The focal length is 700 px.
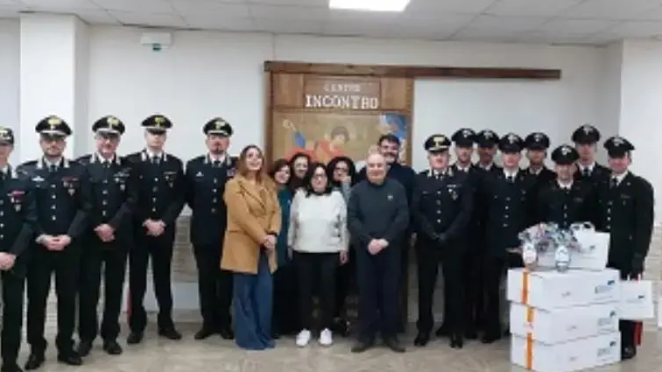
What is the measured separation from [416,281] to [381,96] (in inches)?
69.5

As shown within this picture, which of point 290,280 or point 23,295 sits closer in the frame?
point 23,295

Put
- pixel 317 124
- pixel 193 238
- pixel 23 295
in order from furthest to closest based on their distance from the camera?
pixel 317 124, pixel 193 238, pixel 23 295

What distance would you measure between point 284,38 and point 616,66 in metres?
3.14

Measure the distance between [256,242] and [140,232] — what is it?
2.99 ft

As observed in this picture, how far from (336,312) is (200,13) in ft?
8.97

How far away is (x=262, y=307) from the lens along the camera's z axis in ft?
17.4

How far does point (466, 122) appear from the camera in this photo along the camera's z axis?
676cm

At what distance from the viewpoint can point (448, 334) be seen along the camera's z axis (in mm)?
5778

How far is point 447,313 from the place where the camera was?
564 cm

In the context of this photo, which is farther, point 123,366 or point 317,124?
point 317,124

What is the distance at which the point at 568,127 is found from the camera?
6848 mm

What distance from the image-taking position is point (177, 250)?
6.47 metres

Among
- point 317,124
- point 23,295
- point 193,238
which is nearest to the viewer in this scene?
point 23,295

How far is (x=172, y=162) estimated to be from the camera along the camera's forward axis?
5539mm

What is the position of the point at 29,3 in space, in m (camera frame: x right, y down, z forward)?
(-2.41, -1.46, 5.62)

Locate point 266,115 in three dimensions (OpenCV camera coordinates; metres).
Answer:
(-0.60, -0.66, 6.52)

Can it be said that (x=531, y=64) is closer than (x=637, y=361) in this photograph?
No

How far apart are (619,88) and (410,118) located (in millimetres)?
1949

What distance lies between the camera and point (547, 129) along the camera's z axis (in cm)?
684

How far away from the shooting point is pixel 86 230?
481cm

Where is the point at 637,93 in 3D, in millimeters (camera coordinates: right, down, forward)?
(2825, -854, 6407)

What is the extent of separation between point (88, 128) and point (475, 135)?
3.50 m
